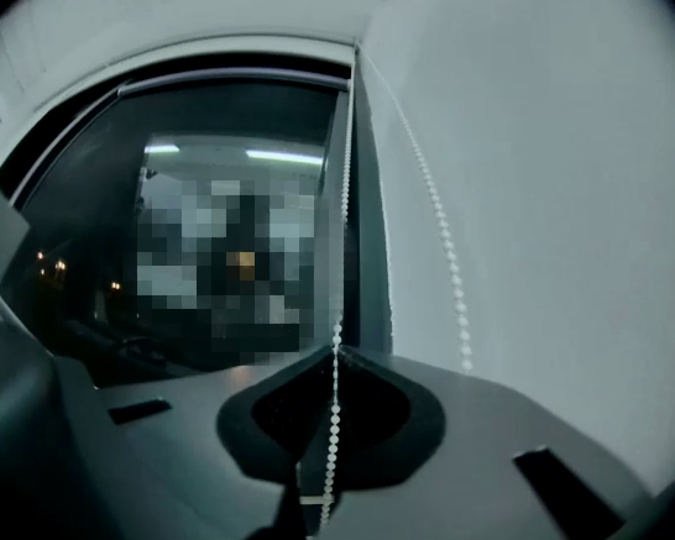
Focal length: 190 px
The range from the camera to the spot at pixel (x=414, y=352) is 5.5 in.
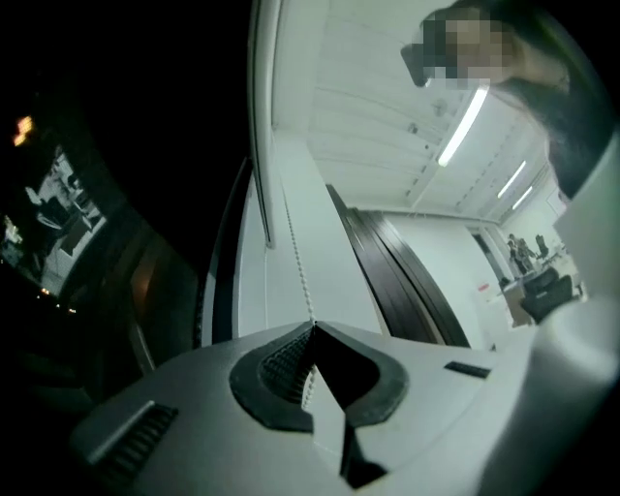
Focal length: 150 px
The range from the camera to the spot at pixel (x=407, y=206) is 85.2 in.
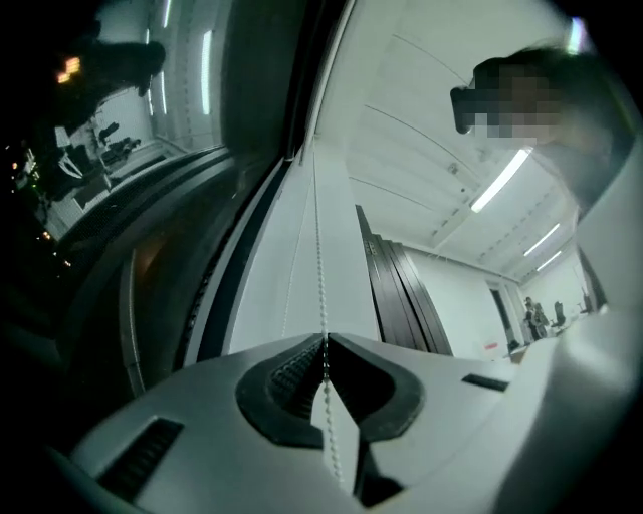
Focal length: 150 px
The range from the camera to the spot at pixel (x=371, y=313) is 11.0 in.
